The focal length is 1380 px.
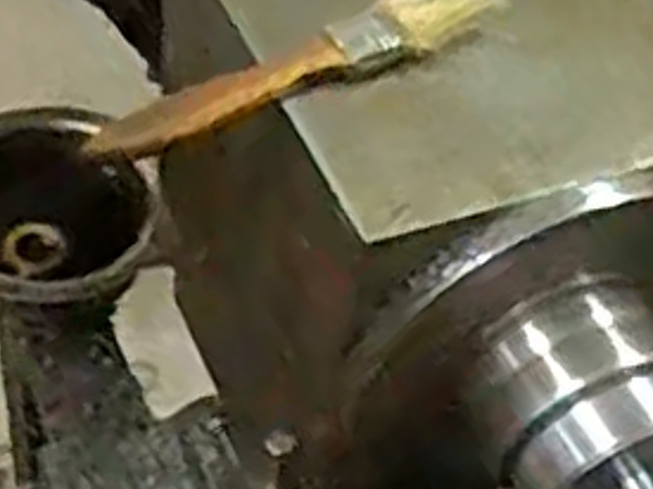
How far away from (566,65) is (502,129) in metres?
0.03

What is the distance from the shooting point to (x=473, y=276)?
43.9 cm

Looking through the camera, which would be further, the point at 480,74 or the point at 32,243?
the point at 32,243

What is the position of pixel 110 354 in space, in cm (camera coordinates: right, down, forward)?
(-11.9, 6.1, 75.7)

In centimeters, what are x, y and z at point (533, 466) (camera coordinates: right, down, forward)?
(6.6, 7.2, 45.2)

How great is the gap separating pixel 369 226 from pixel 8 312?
39.3 centimetres

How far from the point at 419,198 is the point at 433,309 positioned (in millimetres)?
38

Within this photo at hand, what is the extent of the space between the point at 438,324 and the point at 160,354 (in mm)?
323

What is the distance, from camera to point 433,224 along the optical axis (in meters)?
0.43

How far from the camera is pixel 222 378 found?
602 millimetres

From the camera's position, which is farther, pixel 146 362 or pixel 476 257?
pixel 146 362

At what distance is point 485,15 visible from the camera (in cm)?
47.2

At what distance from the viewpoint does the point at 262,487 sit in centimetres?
55.5

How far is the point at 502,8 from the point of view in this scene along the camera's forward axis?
0.47 meters

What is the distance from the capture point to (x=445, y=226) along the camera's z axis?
0.43 meters

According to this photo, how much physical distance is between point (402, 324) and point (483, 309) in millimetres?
27

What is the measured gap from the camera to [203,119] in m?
0.44

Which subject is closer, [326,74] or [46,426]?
[326,74]

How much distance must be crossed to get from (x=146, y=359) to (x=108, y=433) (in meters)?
0.05

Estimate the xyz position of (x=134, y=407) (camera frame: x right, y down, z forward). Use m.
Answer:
(-0.104, 0.088, 0.741)

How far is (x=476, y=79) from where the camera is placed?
0.47m
